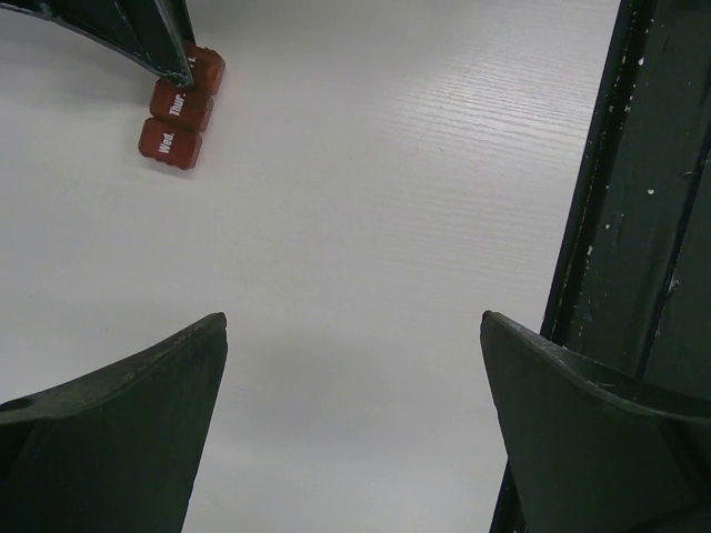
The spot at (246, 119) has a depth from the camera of thirty-three centimetres.
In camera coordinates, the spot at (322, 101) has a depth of thirty-two centimetres.
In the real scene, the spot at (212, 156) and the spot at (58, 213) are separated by fourteen centimetres, point to point.
